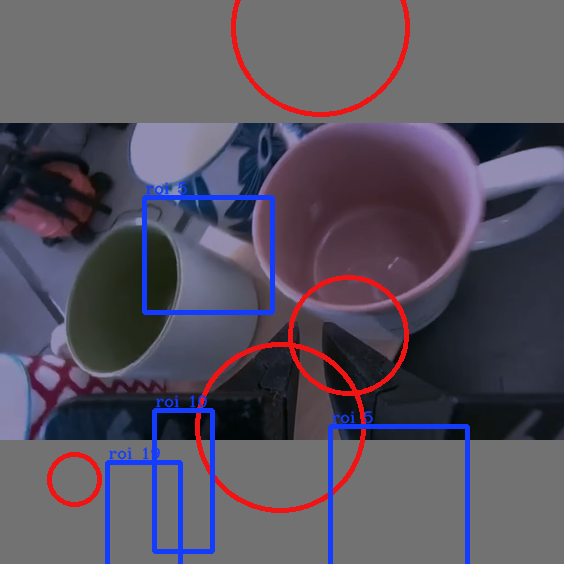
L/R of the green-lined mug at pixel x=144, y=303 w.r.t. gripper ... left
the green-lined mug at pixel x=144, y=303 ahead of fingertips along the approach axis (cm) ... 11
